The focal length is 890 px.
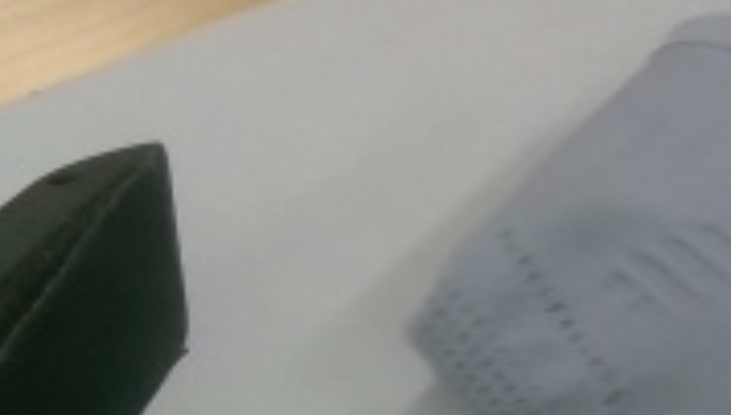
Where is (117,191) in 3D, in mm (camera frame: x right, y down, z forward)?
(-23, -2, 87)

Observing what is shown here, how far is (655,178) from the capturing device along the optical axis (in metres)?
0.180

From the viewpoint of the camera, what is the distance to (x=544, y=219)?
0.181 metres

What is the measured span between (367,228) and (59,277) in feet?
0.566

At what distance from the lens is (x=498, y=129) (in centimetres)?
27.6

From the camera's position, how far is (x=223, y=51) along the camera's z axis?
306 mm

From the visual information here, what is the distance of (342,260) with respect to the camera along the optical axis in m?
0.240

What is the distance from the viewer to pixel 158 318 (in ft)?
0.308

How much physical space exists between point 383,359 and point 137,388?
0.131m

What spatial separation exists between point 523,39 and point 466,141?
61 millimetres

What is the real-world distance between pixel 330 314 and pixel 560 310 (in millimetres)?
72

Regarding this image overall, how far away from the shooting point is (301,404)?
0.210 m

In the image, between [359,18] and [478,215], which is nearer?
[478,215]

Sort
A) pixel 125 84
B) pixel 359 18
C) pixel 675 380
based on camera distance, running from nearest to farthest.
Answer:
pixel 675 380
pixel 125 84
pixel 359 18

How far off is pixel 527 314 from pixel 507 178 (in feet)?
0.305

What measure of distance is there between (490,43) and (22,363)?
0.257 m

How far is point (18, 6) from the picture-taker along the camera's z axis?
0.368m

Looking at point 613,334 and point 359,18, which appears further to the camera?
point 359,18

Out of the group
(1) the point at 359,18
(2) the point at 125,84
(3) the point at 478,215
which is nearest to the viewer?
(3) the point at 478,215

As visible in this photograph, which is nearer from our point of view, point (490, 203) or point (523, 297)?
point (523, 297)

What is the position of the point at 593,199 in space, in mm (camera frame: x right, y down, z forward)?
(47, -2, 180)

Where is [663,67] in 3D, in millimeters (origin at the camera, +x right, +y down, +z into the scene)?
(74, -34, 212)

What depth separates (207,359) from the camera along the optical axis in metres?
0.220
